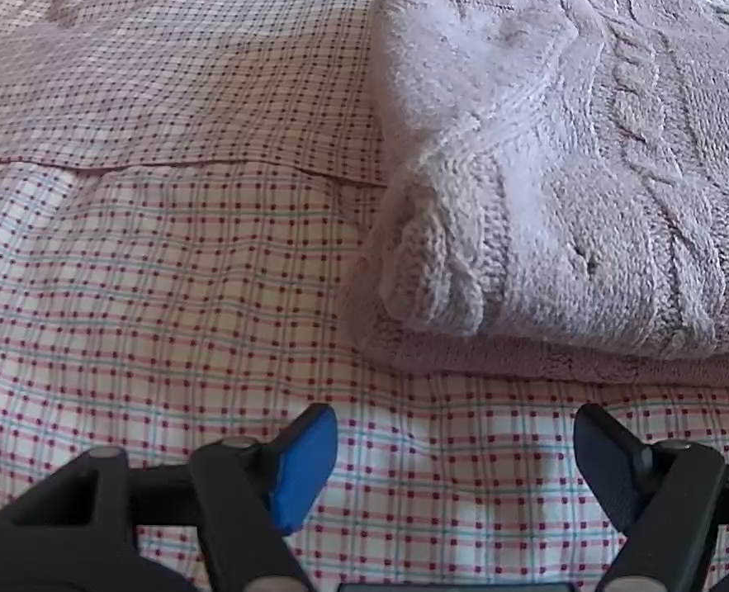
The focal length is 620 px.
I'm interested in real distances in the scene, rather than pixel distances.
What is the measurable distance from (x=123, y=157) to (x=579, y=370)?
7.63 inches

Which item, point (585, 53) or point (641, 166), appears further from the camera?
point (585, 53)

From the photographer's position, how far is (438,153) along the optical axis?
0.449ft

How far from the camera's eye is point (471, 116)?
0.502ft

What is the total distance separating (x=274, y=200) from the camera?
218 millimetres

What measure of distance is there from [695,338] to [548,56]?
0.114m

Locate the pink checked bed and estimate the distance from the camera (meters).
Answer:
[76,287], 0.197 meters

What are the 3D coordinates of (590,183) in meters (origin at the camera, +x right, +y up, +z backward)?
(0.061, 0.030, -0.156)

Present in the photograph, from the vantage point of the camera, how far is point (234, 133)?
24.1 centimetres

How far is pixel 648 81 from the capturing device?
0.194 metres

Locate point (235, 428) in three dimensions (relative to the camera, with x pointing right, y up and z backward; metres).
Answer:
(-0.037, -0.038, -0.170)

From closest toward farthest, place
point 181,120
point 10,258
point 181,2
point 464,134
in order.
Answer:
point 464,134
point 10,258
point 181,120
point 181,2

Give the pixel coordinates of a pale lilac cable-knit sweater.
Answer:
(662,155)

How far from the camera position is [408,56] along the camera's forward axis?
0.577ft

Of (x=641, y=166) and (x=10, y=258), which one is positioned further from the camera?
(x=10, y=258)

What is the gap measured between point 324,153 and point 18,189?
0.433 ft

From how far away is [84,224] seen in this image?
219 millimetres

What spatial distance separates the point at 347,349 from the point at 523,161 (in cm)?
7.7

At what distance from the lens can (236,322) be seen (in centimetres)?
19.2
